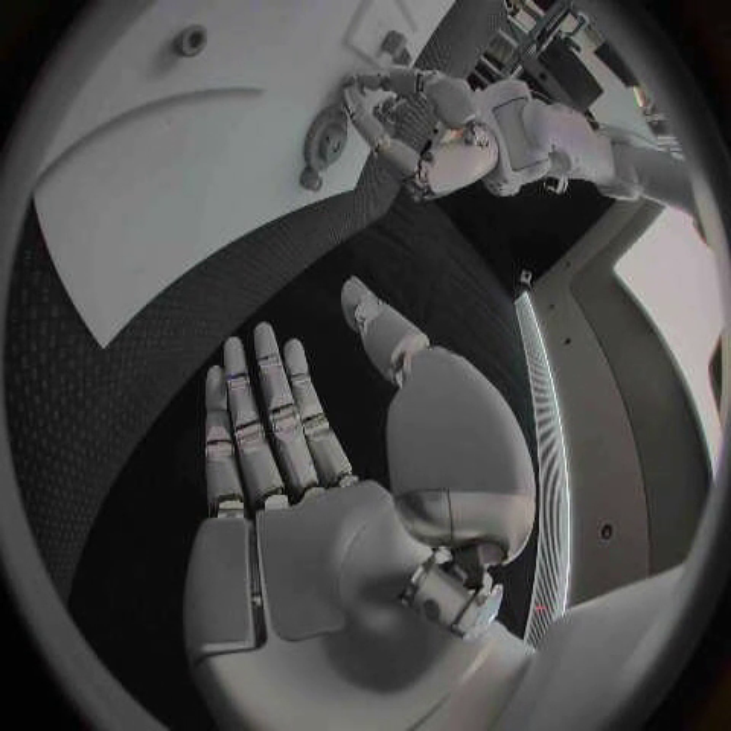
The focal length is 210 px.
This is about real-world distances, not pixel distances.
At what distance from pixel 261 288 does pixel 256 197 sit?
0.432 feet

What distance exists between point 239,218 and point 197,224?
0.146 ft

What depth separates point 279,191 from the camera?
0.169m

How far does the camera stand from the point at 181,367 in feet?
0.610

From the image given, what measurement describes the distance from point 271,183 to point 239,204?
0.120ft

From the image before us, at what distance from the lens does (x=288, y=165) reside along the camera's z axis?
0.154 meters

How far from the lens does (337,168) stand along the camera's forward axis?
0.748 feet

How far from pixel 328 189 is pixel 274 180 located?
4.60 inches

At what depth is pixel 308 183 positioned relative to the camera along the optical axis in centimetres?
18.3

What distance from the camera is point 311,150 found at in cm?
15.3

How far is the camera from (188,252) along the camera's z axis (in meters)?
0.117

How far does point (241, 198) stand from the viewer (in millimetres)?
135

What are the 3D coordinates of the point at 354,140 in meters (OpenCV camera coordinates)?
(-0.008, -0.236, 0.210)

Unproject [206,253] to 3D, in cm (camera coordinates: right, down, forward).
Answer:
(-13.0, -7.6, 13.6)

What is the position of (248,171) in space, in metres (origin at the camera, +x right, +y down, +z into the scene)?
(-0.088, -0.123, 0.122)

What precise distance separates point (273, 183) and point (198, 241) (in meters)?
0.081

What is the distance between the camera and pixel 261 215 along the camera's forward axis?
17.1 cm
